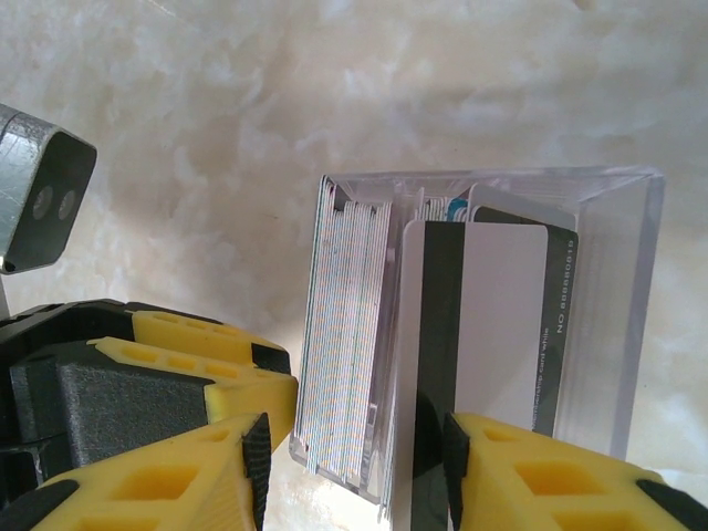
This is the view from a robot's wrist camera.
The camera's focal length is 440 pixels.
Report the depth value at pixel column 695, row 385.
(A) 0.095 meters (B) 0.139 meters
B
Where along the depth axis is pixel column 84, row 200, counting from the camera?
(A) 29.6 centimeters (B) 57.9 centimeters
A
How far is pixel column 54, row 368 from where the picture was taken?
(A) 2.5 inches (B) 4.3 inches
B
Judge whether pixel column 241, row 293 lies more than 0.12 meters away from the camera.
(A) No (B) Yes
B
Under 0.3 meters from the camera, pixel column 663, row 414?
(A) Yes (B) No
A
